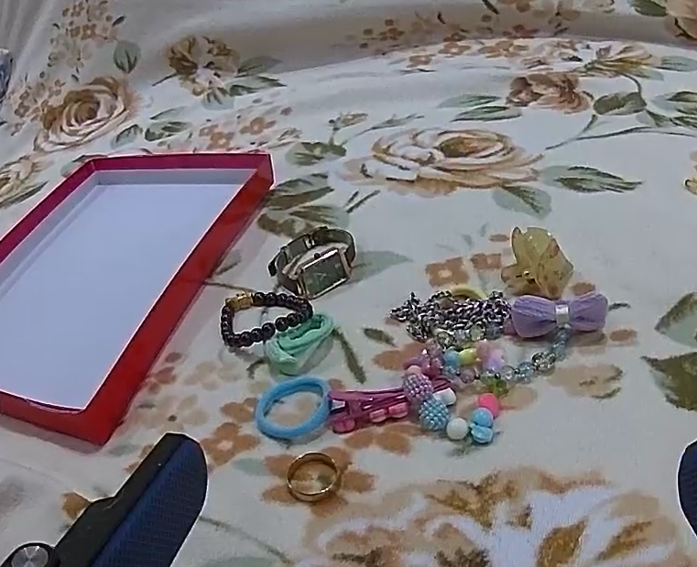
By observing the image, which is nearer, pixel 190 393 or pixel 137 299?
pixel 190 393

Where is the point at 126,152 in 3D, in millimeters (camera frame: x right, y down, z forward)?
(-270, -153, 628)

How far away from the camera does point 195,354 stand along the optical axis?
0.327 m

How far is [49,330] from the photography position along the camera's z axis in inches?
14.68

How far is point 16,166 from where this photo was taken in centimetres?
70.7

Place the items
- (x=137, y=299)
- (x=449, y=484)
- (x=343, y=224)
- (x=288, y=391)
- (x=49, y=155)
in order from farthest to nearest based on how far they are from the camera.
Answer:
(x=49, y=155) → (x=343, y=224) → (x=137, y=299) → (x=288, y=391) → (x=449, y=484)

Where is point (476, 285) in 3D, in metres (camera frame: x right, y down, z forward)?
(0.076, 0.001, 0.328)

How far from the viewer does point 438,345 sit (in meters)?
0.291

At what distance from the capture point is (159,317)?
0.335m

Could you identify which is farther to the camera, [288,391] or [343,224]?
[343,224]

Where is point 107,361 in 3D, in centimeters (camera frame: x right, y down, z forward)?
(-15.6, 4.9, 33.8)

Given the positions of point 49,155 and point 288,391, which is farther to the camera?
point 49,155

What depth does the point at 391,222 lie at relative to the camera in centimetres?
39.6

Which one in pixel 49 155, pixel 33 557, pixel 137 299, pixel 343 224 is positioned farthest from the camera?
pixel 49 155

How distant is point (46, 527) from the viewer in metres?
0.223

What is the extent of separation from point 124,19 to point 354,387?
662mm

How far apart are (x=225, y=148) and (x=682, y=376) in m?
0.478

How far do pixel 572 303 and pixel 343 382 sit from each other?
0.122 metres

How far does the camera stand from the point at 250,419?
10.58 inches

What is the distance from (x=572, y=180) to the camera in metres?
0.389

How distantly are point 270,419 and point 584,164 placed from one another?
0.308 m

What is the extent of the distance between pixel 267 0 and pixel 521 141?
15.58 inches

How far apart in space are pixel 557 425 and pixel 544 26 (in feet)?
1.696
